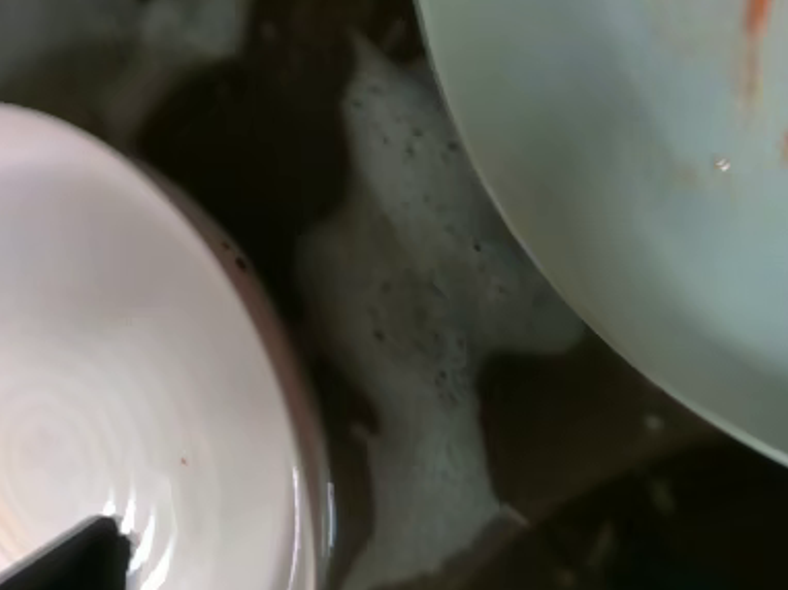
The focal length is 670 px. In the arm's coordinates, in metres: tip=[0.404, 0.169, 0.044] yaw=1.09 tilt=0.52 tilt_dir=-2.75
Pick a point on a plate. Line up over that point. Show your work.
Plate: pixel (40, 372)
Going straight down, the gripper lands at: (454, 456)
Offset right in the picture ≈ -0.118 m
Offset up in the picture ≈ 0.007 m
Picture right, in the arm's axes = (cos(yaw), sin(yaw)) = (cos(1.09), sin(1.09)) = (0.462, 0.887)
Picture up, in the arm's axes = (-sin(yaw), cos(yaw)) = (-0.887, 0.462)
Move = offset right × picture right + offset up × picture up = -0.118 × (0.462, 0.887) + 0.007 × (-0.887, 0.462) = (-0.061, -0.101) m
Goal = tip + move = (0.404, 0.169) + (-0.061, -0.101) = (0.343, 0.068) m
Length of the move = √((-0.061)² + (-0.101)²) = 0.118 m
Lined up before the move (within 0.02 m)? 0.118 ≥ 0.02, so no
